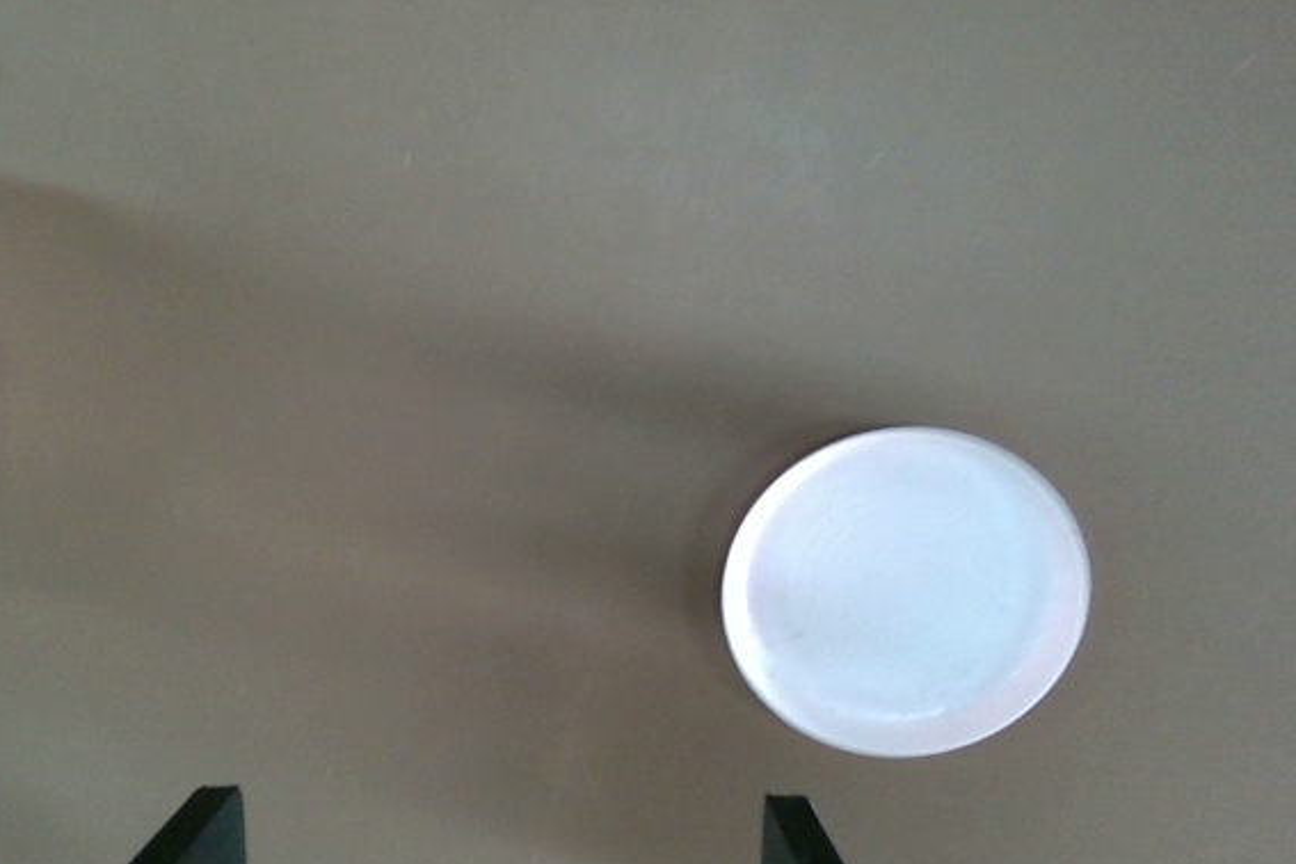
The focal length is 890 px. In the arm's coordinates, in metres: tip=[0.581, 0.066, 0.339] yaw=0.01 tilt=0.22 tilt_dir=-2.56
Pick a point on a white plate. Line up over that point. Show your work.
White plate: at (908, 581)
Going straight down, the gripper lands at: (659, 456)
Gap right in the image ≈ 0.136 m
Gap up in the image ≈ -0.065 m
Image right, in the arm's axes = (cos(yaw), sin(yaw)) = (cos(0.01), sin(0.01)) = (1.000, 0.010)
Image up, in the arm's axes = (-sin(yaw), cos(yaw)) = (-0.010, 1.000)
Move = gap right × image right + gap up × image up = 0.136 × (1.000, 0.010) + (-0.065) × (-0.010, 1.000) = (0.137, -0.064) m
Goal = tip + move = (0.581, 0.066) + (0.137, -0.064) = (0.718, 0.002) m
Distance to move = √(0.137² + (-0.064)²) = 0.151 m
Already lined up (within 0.02 m)? 0.151 ≥ 0.02, so no
